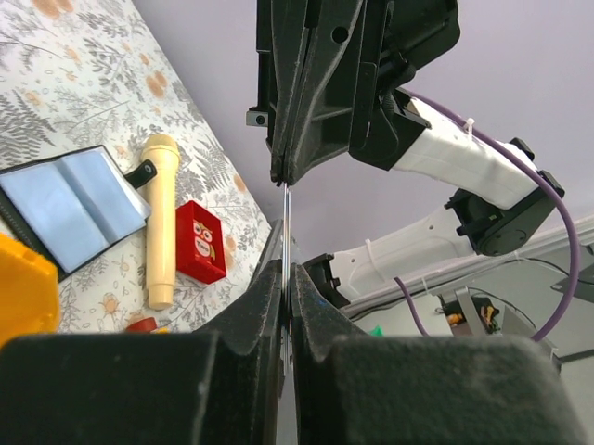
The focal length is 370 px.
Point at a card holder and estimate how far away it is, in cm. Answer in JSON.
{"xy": [69, 206], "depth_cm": 34.2}
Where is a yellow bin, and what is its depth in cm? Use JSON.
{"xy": [30, 296], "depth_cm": 23.2}
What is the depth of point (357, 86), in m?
0.209
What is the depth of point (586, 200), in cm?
75.1
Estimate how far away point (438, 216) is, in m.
0.490
